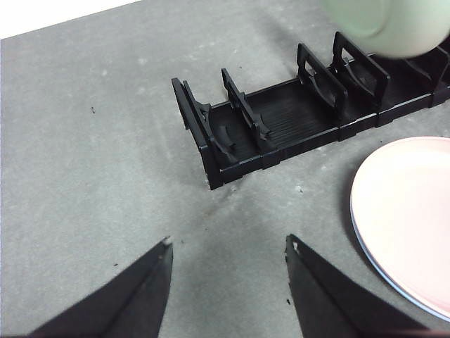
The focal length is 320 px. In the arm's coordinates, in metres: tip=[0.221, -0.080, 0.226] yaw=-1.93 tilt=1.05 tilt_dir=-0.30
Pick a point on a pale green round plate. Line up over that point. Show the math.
Pale green round plate: pixel (390, 24)
Spot straight below the gripper: below the image
Gap right in the image ≈ 0.118 m
Gap up in the image ≈ 0.181 m
Image right, in the arm's axes = (cos(yaw), sin(yaw)) = (cos(-1.93), sin(-1.93)) = (-0.352, -0.936)
Image up, in the arm's axes = (-sin(yaw), cos(yaw)) = (0.936, -0.352)
Move = gap right × image right + gap up × image up = 0.118 × (-0.352, -0.936) + 0.181 × (0.936, -0.352) = (0.128, -0.174) m
Target = tip + move = (0.221, -0.080) + (0.128, -0.174) = (0.349, -0.254) m
Distance to move = √(0.128² + (-0.174)²) = 0.216 m
Lined up before the move (within 0.02 m)? 0.216 ≥ 0.02, so no
